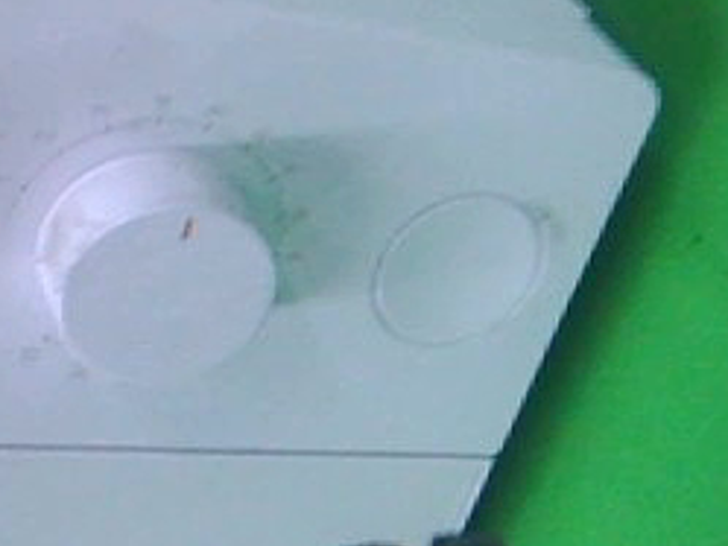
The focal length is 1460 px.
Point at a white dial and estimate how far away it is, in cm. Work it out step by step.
Position in the image: (156, 264)
Endpoints: (101, 164), (203, 368)
Span in pixels = √((203 - 101)² + (368 - 164)²) = 228 px
Physical span ≈ 3.8 cm
Depth = focal length · physical span / span in pixels = 1460 · 3.8 / 228 = 24.3 cm
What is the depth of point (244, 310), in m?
0.241
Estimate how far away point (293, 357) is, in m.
0.272
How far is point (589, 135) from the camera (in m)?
0.271
